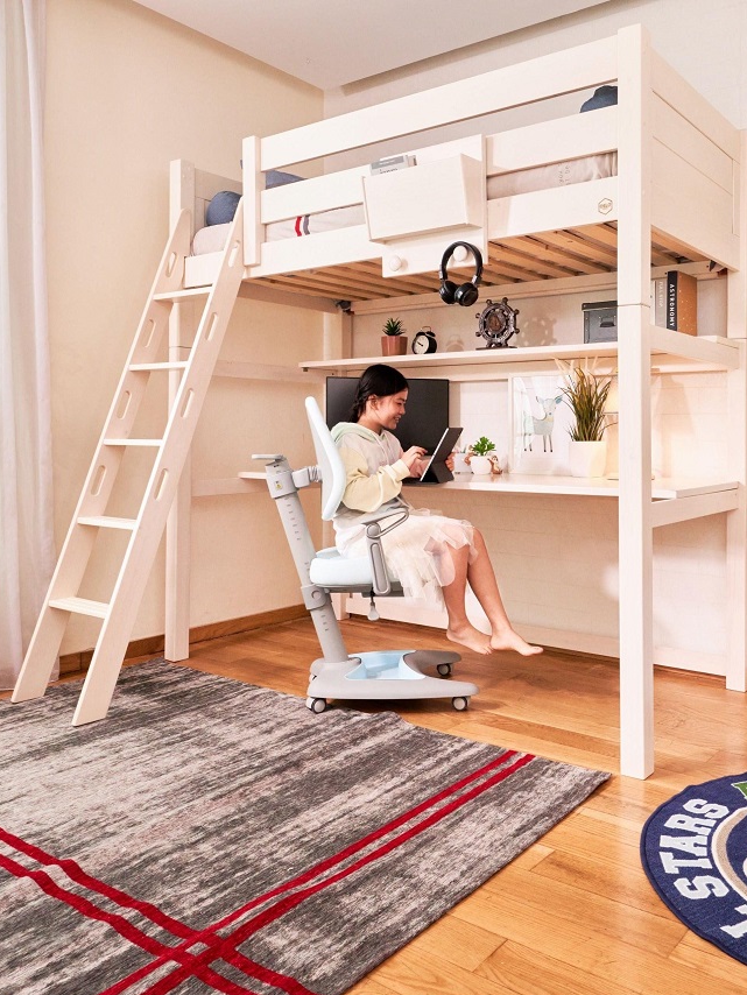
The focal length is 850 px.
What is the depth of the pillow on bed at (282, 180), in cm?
327.5
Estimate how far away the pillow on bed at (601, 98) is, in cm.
249.2
